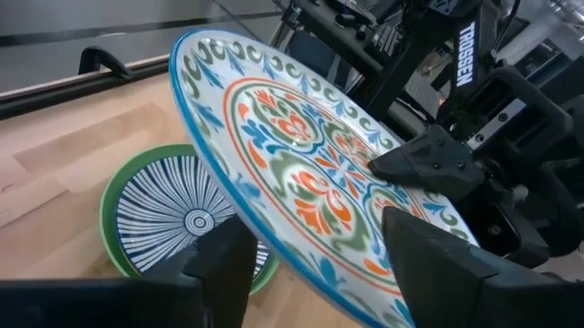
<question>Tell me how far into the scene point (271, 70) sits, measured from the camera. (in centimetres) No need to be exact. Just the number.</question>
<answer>21</answer>
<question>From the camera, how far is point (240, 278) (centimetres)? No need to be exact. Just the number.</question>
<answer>8</answer>
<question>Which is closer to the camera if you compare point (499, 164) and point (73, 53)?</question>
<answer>point (499, 164)</answer>
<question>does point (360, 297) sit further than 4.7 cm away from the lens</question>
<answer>Yep</answer>
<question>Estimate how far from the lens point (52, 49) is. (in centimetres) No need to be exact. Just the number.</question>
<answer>155</answer>
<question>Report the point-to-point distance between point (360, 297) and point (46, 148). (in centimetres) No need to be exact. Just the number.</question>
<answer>46</answer>
